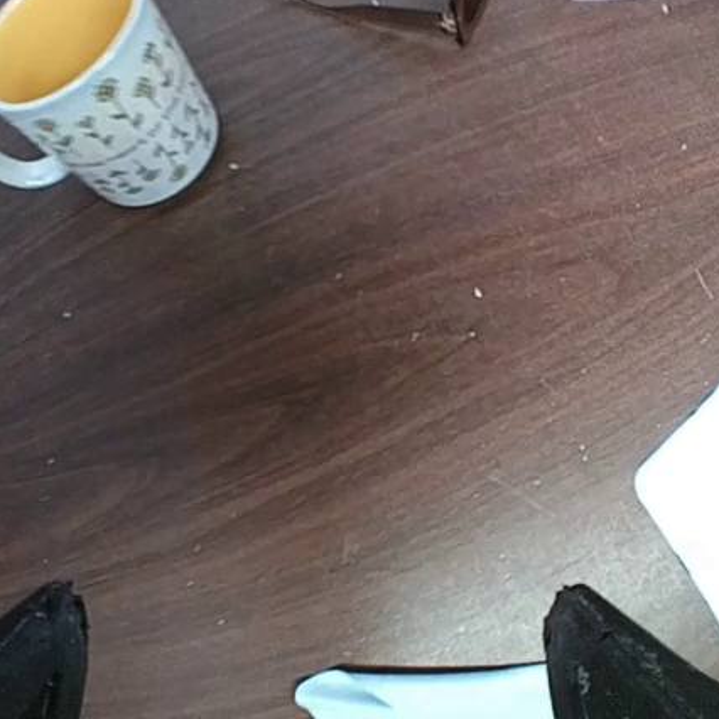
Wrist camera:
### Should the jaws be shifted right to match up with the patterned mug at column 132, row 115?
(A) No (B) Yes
(A) No

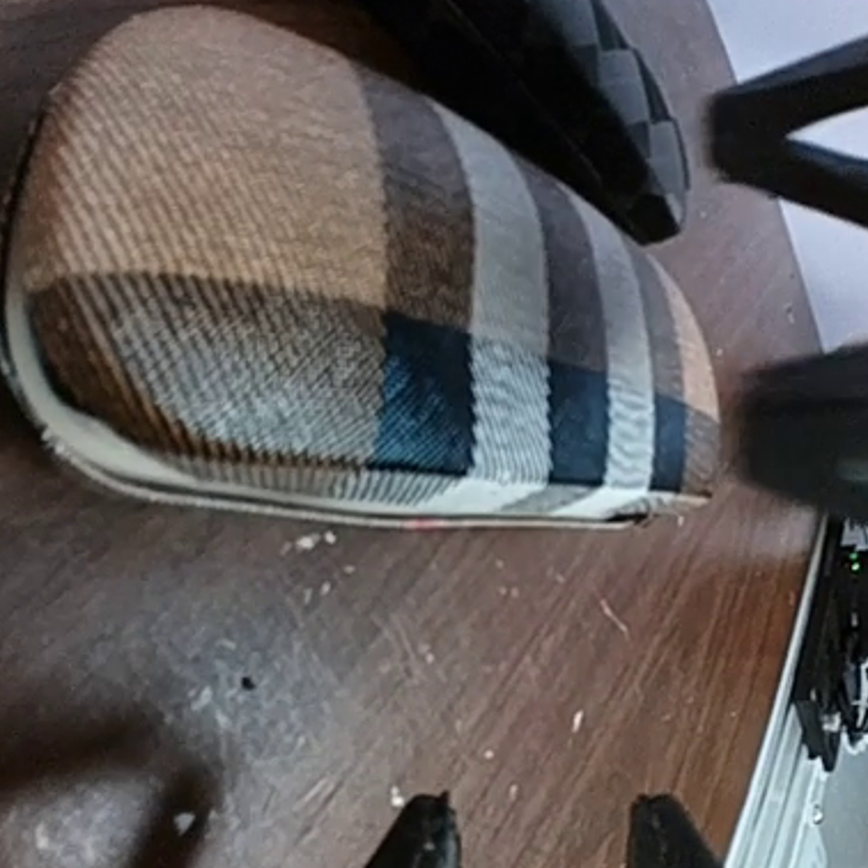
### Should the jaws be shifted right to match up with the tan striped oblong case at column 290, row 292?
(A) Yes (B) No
(B) No

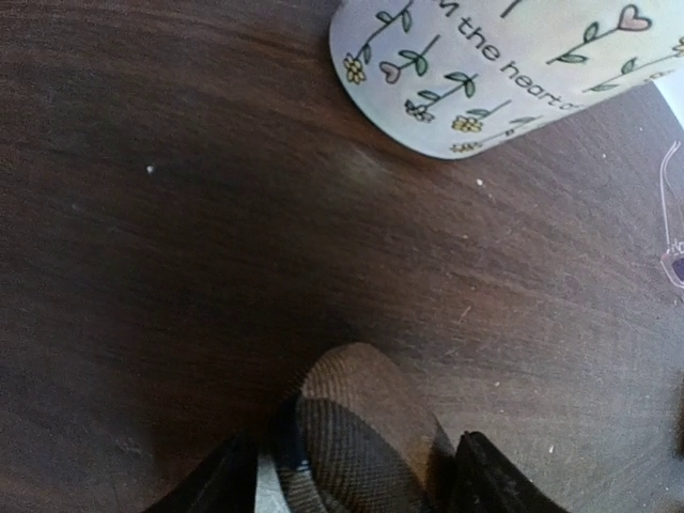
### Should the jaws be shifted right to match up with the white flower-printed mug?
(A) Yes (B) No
(A) Yes

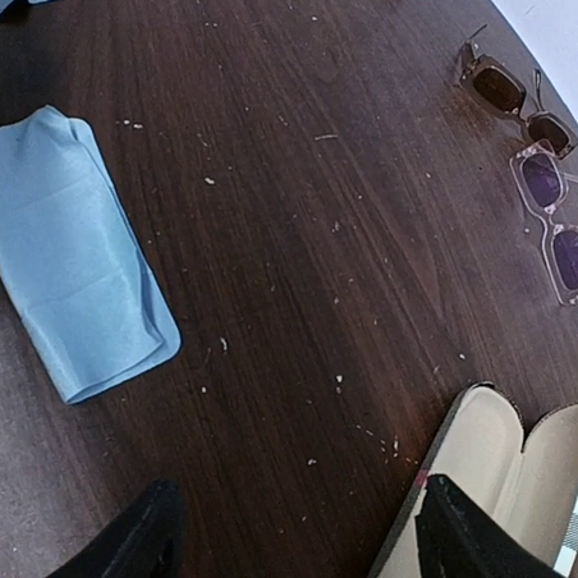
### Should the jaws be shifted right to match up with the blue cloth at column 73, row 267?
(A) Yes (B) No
(B) No

